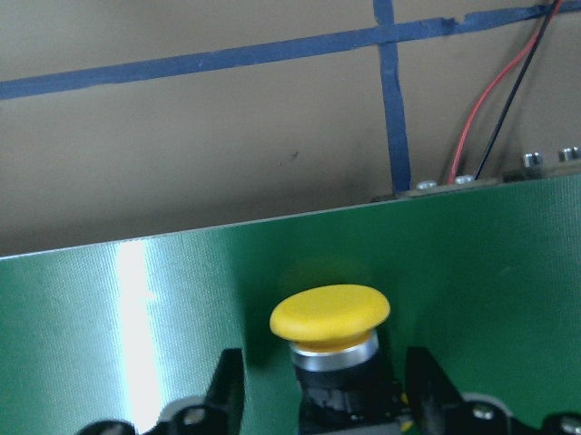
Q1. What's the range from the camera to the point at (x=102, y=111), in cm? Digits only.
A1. 23.5

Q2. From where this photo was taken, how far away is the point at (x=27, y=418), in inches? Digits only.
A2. 6.6

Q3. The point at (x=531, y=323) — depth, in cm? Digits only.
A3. 16.0

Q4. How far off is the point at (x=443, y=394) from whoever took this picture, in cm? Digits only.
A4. 11.9

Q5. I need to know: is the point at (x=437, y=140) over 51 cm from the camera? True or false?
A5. false

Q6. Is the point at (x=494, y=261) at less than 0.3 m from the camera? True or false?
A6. true

